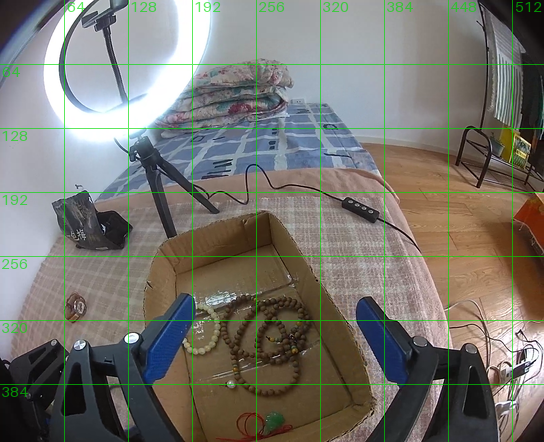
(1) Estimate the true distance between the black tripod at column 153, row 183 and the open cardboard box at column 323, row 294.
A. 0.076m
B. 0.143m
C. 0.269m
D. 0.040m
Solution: C.
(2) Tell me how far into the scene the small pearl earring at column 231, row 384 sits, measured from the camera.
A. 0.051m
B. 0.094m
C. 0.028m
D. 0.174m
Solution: D.
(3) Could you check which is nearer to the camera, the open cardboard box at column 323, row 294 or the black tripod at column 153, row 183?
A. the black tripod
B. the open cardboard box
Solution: B.
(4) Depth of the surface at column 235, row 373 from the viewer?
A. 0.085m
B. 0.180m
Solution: B.
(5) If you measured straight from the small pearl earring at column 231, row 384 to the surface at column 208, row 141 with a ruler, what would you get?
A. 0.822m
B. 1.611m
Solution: A.
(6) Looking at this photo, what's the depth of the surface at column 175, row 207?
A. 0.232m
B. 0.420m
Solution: B.
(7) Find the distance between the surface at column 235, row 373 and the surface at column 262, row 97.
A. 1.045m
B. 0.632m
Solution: A.
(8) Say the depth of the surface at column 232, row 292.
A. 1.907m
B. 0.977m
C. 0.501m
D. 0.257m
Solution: D.
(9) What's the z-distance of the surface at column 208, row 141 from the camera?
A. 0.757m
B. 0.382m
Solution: A.
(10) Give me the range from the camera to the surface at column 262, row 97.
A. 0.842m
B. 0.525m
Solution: A.
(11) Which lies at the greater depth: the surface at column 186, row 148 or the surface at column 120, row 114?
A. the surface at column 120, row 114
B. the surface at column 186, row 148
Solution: B.
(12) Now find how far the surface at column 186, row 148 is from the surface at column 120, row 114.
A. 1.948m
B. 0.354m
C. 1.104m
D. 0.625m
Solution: D.
